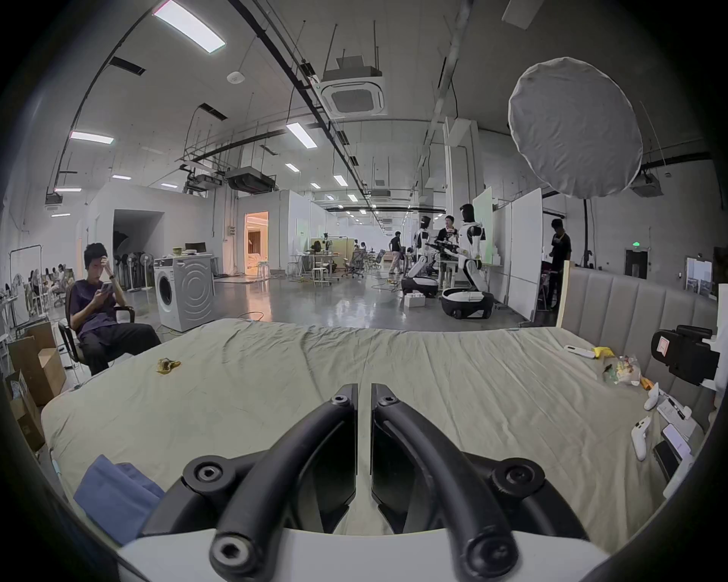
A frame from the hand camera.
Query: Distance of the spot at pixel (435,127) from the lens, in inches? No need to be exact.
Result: About 172 inches.
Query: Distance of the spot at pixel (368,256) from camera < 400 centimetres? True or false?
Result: false
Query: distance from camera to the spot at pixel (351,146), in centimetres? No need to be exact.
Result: It's 616 centimetres away.
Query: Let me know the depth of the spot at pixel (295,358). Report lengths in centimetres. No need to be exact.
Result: Depth: 69 centimetres.
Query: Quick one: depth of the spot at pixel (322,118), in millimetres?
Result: 3615 millimetres or so.
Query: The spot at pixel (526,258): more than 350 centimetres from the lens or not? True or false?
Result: false
